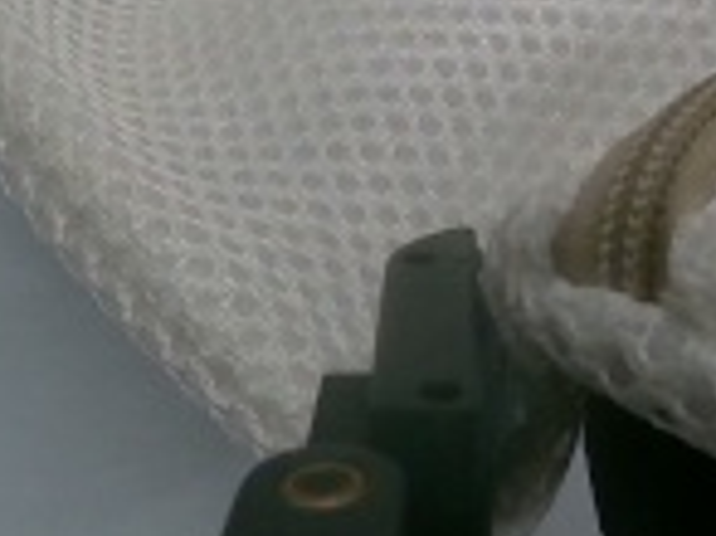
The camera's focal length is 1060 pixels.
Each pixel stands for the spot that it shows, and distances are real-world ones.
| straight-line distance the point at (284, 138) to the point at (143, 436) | 4.6 centimetres |
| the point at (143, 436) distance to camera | 14.7 centimetres |
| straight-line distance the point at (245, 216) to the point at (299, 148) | 1.1 centimetres |
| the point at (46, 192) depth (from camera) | 12.4 centimetres |
